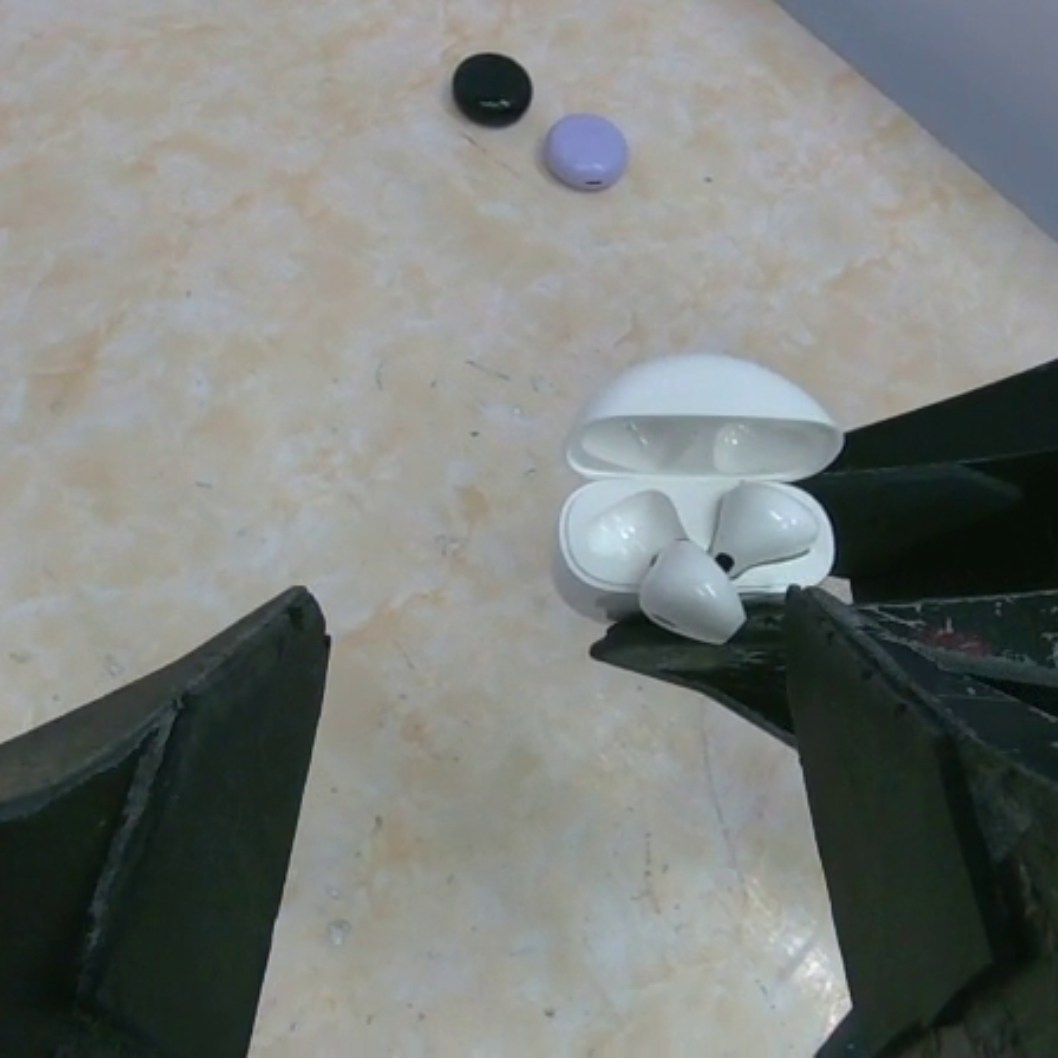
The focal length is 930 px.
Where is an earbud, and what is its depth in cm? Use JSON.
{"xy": [766, 527], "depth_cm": 15.1}
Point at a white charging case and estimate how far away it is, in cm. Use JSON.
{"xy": [688, 426], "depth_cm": 14.9}
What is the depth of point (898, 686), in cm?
10.0
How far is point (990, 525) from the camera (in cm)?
18.4
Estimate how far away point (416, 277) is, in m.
0.50
